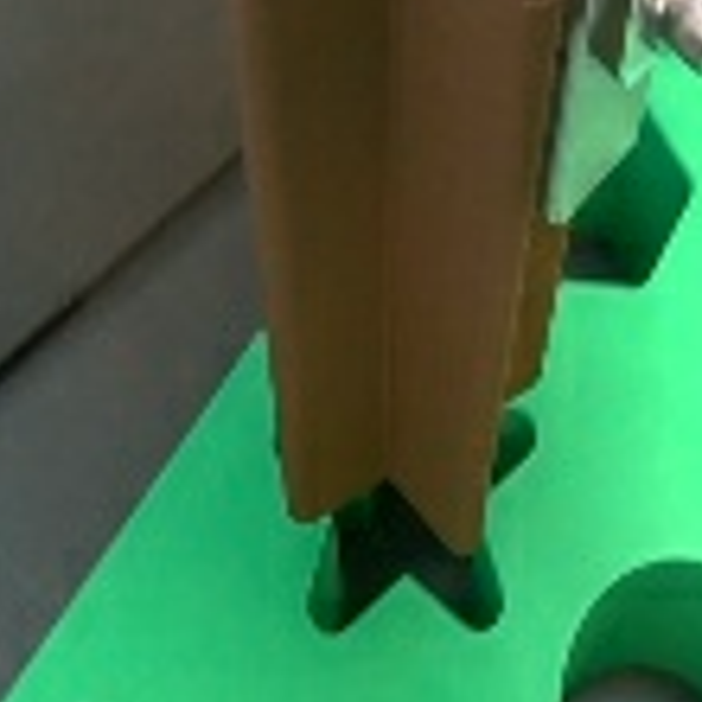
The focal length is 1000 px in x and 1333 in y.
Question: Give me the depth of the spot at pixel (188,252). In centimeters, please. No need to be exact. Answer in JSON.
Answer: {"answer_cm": 30}

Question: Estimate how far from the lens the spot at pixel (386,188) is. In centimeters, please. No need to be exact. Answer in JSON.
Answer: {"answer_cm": 14}

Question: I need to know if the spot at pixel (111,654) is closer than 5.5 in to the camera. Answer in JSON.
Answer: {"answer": false}

